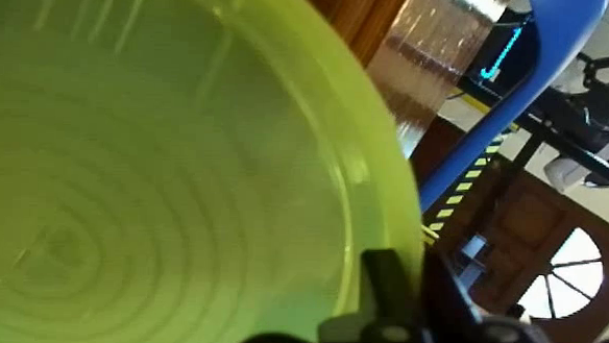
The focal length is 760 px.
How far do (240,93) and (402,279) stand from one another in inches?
2.30

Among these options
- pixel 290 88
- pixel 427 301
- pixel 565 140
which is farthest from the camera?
pixel 565 140

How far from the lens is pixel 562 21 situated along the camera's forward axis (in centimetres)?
33.7

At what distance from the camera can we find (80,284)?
0.211 meters

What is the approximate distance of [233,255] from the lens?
0.201 metres

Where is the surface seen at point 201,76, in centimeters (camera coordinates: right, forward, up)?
(-2.4, 17.7, 2.2)

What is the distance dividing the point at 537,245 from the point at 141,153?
190.53 inches

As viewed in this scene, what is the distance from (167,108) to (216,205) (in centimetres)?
2.8

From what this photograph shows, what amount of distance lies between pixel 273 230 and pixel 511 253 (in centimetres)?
489.3

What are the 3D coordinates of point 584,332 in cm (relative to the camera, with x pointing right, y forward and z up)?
(170.8, 473.9, -98.9)

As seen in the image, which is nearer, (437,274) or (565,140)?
(437,274)

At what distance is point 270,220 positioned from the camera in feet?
0.634

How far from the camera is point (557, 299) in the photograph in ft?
15.727

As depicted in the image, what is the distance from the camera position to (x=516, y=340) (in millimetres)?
127

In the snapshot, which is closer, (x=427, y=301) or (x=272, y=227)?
(x=427, y=301)

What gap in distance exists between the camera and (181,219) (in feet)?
0.654

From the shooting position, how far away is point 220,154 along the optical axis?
0.619 ft

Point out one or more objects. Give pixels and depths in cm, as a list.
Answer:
- yellow-green plate (57, 155): 19.5 cm
